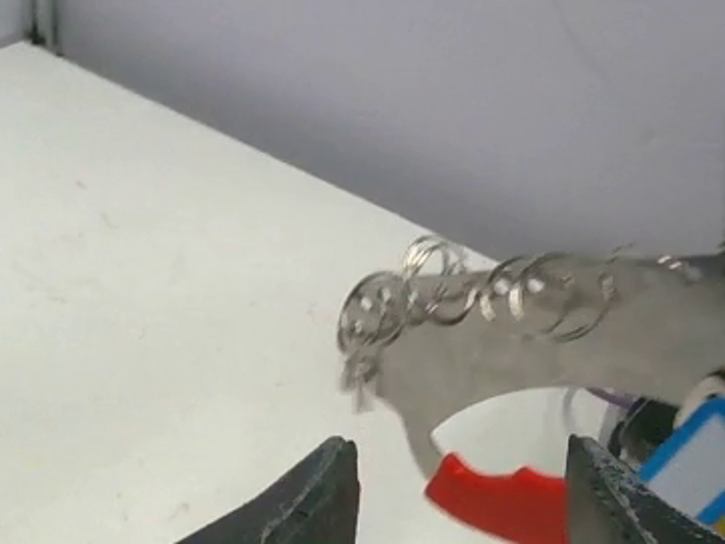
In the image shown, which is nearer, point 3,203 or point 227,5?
point 3,203

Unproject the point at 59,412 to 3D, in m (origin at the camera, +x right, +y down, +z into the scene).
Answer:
(-0.198, 0.093, 0.538)

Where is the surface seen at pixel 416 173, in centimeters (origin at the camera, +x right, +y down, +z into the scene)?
(5.8, -10.1, 83.2)

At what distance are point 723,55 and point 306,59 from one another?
1.316 ft

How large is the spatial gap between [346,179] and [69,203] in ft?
0.94

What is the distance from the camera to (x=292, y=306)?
666mm

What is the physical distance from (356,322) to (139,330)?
1.372ft

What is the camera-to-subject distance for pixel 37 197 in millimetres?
707

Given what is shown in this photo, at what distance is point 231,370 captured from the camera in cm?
59.7

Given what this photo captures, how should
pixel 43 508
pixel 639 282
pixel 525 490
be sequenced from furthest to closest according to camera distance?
pixel 43 508, pixel 525 490, pixel 639 282

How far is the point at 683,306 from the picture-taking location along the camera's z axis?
165 millimetres

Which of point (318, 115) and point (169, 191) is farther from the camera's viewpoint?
point (318, 115)

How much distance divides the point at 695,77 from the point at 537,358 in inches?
22.03

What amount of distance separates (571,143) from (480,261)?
142 millimetres

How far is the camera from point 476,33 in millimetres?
730

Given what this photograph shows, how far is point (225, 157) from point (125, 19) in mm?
213

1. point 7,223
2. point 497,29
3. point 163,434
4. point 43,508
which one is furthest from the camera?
point 497,29

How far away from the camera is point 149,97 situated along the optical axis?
942mm

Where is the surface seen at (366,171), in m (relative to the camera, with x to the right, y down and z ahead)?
(0.006, -0.105, 0.859)

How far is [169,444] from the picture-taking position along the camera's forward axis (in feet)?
1.75

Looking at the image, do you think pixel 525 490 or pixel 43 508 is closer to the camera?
pixel 525 490

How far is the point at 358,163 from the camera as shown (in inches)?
33.80

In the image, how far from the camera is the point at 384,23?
768 mm
